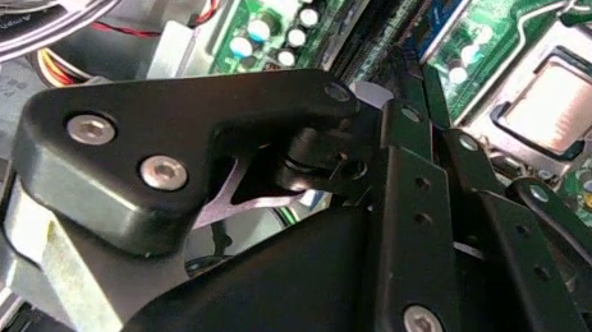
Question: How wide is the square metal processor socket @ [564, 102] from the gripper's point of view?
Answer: 1.3in

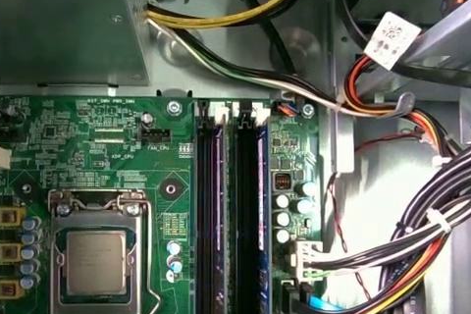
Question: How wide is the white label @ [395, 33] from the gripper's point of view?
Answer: 0.5in

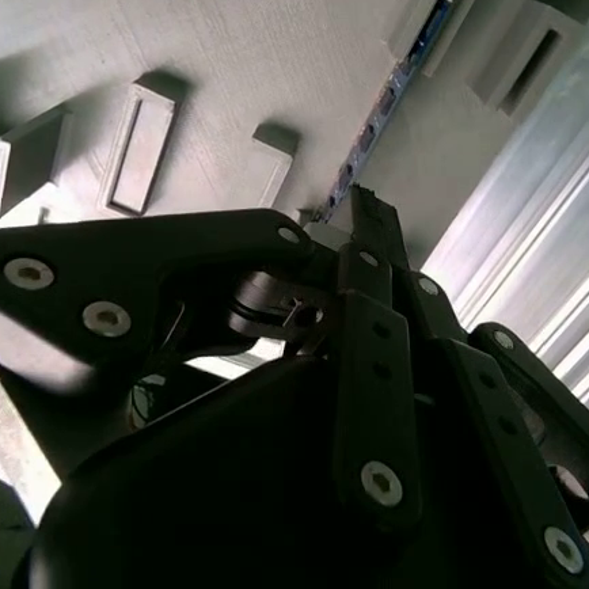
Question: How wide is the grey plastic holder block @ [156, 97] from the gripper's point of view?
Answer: 0.7in

